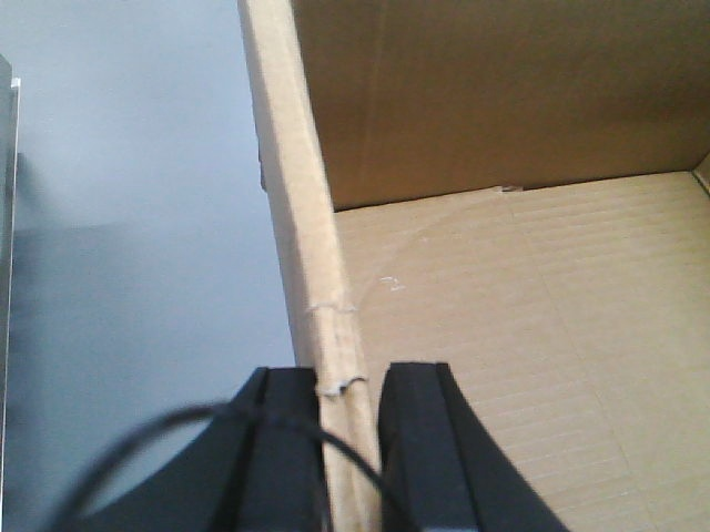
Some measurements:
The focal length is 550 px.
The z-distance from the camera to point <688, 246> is 36.0 centimeters.
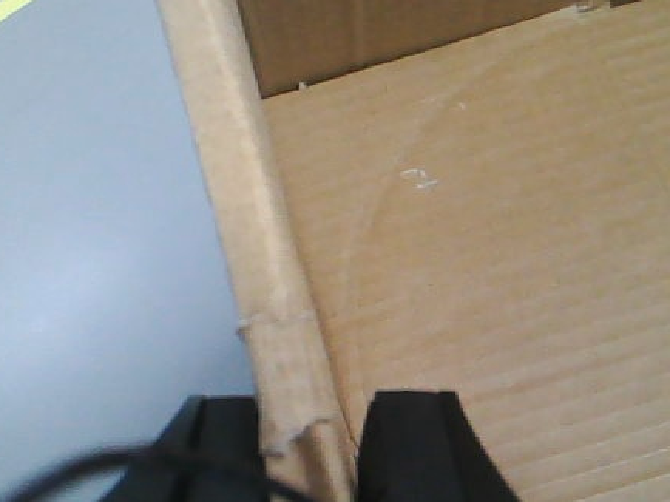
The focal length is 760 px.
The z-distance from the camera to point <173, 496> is 8.3 centimeters.
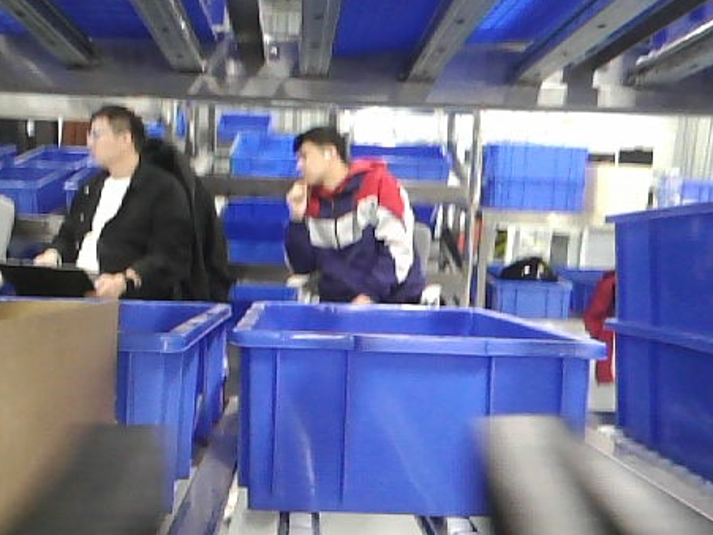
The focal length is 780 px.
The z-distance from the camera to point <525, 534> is 10.1 centimeters.
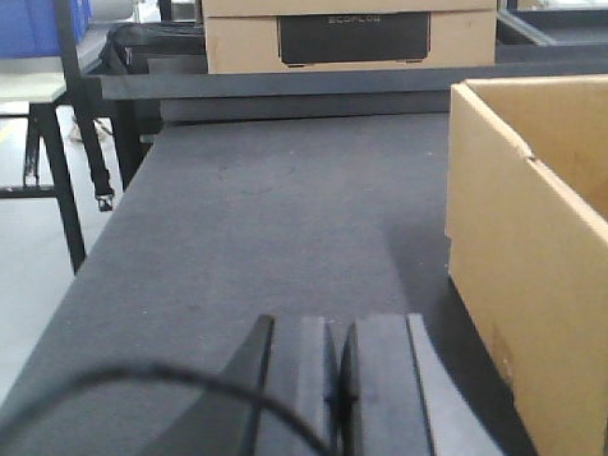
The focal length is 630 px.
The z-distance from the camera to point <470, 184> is 49.8 centimeters.
